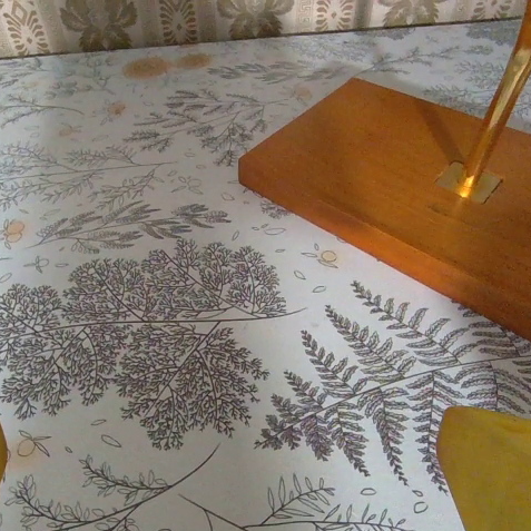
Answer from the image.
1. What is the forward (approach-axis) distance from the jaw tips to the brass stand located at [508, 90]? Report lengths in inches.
~4.9 inches
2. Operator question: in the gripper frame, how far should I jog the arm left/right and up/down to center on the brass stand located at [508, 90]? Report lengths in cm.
12.3 centimetres to the right, 6.2 centimetres up
